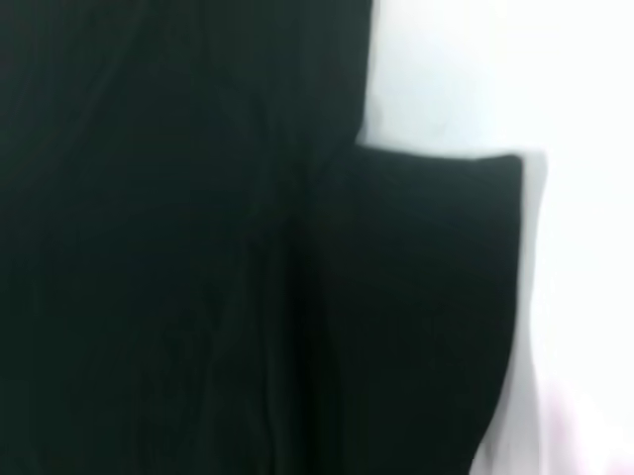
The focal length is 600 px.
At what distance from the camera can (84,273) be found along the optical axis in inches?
14.01

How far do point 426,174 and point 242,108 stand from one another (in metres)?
0.117

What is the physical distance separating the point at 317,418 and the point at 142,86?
231mm

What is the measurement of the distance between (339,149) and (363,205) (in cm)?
3.2

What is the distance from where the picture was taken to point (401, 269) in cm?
25.0

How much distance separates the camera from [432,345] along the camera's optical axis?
0.235 meters

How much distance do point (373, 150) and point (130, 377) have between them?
0.570ft

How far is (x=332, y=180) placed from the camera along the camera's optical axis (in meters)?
0.279

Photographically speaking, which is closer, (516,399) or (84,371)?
(516,399)

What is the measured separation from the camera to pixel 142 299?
326mm

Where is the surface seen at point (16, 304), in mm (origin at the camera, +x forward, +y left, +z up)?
(384, 195, -41)

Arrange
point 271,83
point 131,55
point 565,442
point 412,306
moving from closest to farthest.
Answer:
point 565,442
point 412,306
point 271,83
point 131,55

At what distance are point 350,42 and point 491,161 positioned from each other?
9.9 centimetres

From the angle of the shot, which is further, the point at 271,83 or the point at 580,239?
the point at 271,83

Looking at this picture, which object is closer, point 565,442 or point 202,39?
point 565,442

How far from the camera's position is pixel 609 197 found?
21.6 centimetres

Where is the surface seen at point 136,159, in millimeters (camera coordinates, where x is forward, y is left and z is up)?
(355, 110, 47)

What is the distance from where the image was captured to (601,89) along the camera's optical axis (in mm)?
227

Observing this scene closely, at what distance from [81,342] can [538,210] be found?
256 mm

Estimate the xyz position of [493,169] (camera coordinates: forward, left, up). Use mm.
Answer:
(240, -68, 28)

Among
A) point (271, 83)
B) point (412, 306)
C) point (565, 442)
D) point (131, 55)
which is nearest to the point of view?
point (565, 442)

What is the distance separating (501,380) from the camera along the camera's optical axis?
218mm

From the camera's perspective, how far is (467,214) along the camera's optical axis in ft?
0.791
